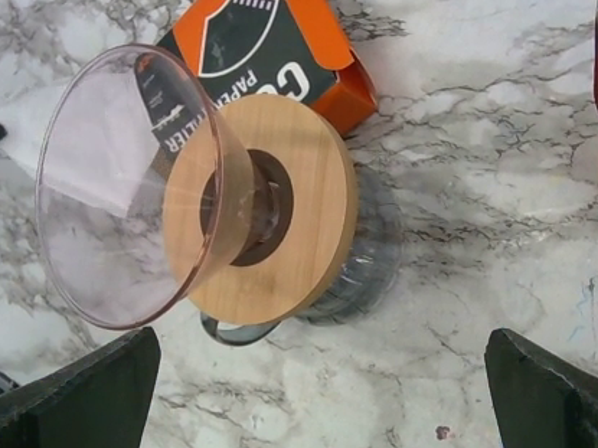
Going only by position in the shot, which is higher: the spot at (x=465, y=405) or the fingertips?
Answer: the fingertips
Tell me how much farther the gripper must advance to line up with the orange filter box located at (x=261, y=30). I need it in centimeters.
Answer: 27.0
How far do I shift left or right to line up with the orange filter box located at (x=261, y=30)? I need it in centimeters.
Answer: left 4.4
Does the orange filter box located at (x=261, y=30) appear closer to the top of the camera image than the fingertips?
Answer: yes
